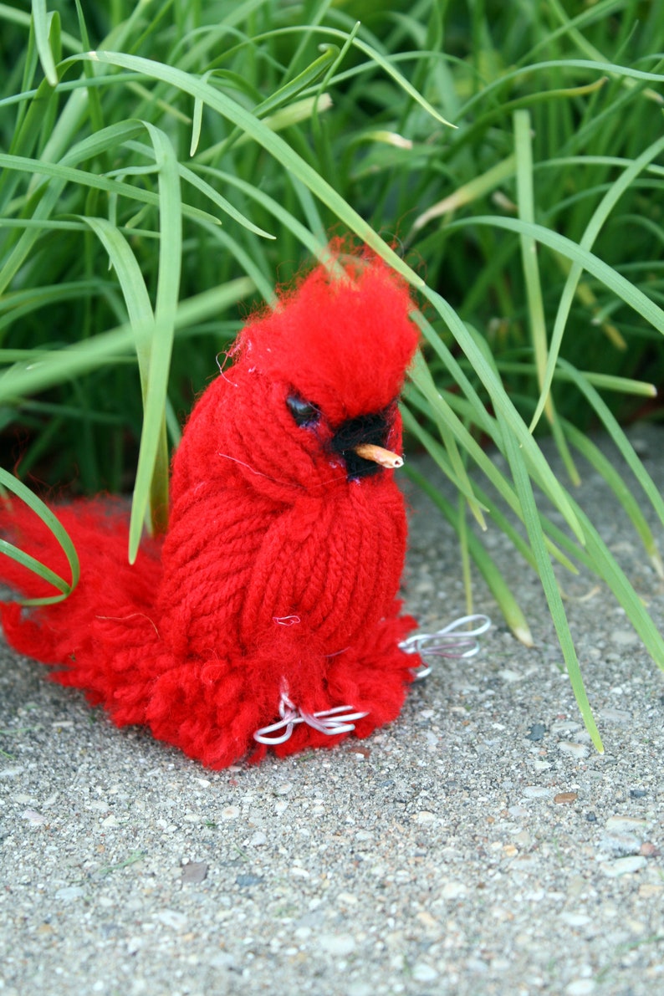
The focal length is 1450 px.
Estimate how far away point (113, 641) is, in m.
0.344
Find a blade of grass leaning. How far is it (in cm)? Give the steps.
Location: (160, 352)
Endpoints: (132, 561), (168, 140)
Apparent span = sqrt((168 - 132)**2 + (561 - 140)**2) = 423 px
True span ~ 8.5 cm
Distance = focal length * true span / apparent span = 1450 * 8.5 / 423 = 29.1 cm
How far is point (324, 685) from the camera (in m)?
0.349
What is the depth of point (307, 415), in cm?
31.8
